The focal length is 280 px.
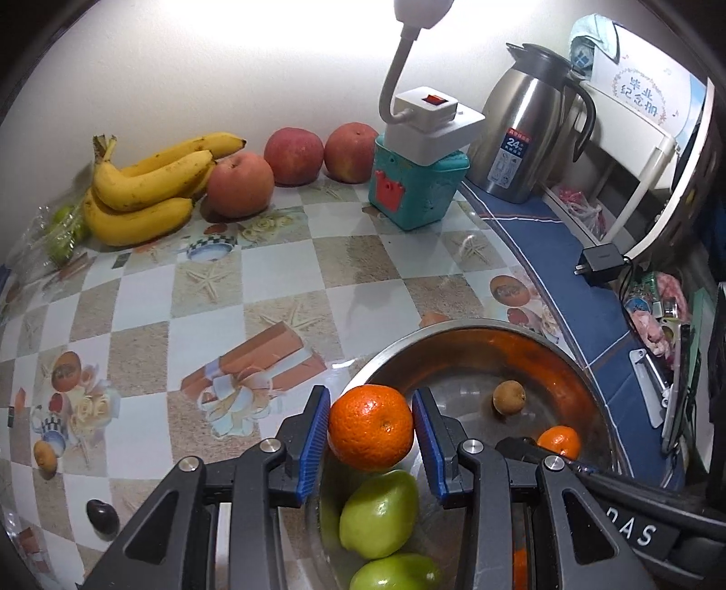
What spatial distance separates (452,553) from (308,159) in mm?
380

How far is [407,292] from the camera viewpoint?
22.9 cm

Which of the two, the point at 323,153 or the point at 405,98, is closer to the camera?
the point at 405,98

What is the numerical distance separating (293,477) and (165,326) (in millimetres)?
180

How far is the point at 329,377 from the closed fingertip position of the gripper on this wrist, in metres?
0.056

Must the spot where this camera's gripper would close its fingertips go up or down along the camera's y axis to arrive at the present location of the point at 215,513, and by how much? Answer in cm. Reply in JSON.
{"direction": "down", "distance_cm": 2.6}

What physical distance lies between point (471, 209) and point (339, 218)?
0.587 feet

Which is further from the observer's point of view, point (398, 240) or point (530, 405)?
point (398, 240)

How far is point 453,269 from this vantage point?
0.837 ft

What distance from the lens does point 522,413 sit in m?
0.184

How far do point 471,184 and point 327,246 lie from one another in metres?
0.277

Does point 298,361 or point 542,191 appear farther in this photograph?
point 542,191

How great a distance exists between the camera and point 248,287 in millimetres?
209

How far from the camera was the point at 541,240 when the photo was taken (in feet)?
1.067

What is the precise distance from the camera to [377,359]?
0.522 ft

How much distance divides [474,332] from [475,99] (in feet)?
1.313

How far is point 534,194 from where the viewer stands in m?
0.423

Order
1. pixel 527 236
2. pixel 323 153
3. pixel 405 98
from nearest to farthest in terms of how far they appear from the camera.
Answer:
pixel 405 98
pixel 323 153
pixel 527 236

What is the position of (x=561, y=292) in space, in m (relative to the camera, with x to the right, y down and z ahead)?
(0.231, -0.033, 0.272)

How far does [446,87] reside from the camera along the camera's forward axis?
301 millimetres

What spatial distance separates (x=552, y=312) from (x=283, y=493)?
29.8cm

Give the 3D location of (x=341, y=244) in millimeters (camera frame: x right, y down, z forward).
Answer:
(-24, -69, 249)

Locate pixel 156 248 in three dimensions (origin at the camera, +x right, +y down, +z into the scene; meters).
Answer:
(-0.214, -0.072, 0.216)

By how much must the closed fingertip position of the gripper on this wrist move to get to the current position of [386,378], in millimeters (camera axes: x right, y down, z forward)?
(11, 0, 31)

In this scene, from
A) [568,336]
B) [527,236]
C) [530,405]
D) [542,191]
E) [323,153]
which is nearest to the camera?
[530,405]

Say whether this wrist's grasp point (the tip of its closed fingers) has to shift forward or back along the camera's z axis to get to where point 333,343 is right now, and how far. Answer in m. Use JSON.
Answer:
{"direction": "forward", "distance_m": 0.063}

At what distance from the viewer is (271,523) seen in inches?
1.96
